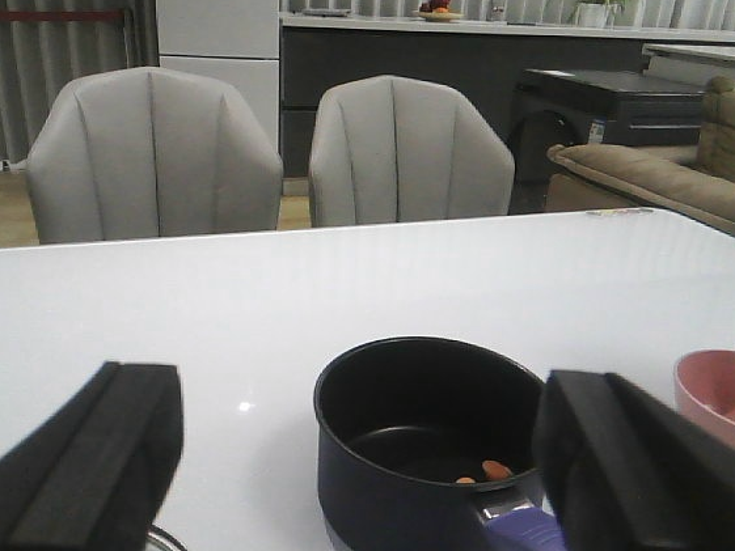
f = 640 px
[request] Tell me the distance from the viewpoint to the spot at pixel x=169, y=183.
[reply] 134.0 cm
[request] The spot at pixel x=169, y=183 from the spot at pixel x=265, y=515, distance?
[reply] 101.7 cm
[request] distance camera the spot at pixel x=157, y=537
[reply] 42.4 cm
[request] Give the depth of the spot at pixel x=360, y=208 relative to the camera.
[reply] 144.1 cm
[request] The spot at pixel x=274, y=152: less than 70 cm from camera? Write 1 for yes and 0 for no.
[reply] 0
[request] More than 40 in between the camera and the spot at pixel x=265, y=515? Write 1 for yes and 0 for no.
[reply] 0
